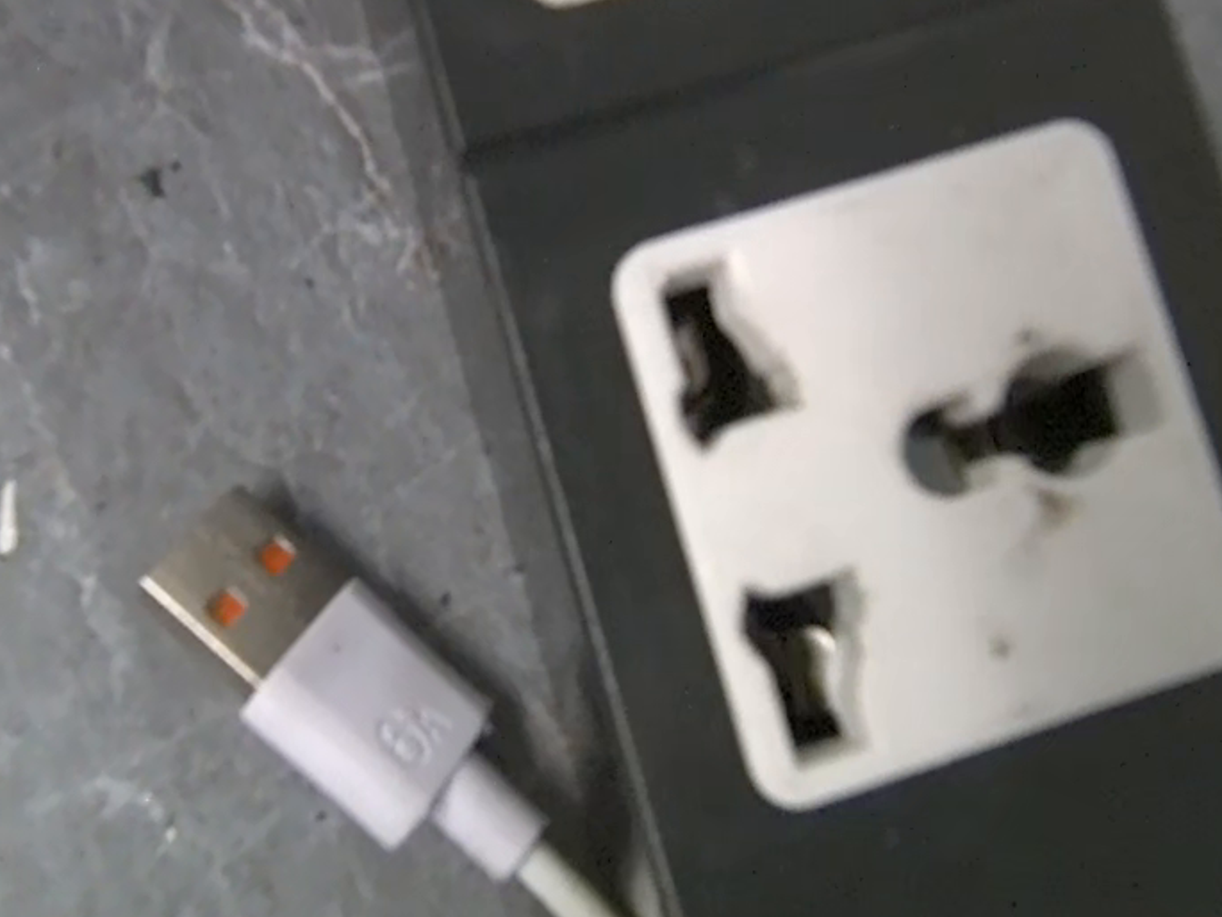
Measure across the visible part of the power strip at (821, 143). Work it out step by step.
Real span ~ 4.7 cm
Edge pixels: (488, 254), (1169, 28)
Span in pixels = sqrt((1169 - 488)**2 + (254 - 28)**2) = 718 px
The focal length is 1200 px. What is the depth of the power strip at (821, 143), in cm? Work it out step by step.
Distance from the camera = focal length * real span / span in pixels = 1200 * 4.7 / 718 = 7.9 cm
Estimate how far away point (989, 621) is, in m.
0.074
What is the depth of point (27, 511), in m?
0.102
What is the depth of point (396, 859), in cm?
10.1
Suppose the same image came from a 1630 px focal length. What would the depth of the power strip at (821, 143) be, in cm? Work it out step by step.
Distance from the camera = focal length * real span / span in pixels = 1630 * 4.7 / 718 = 10.7 cm
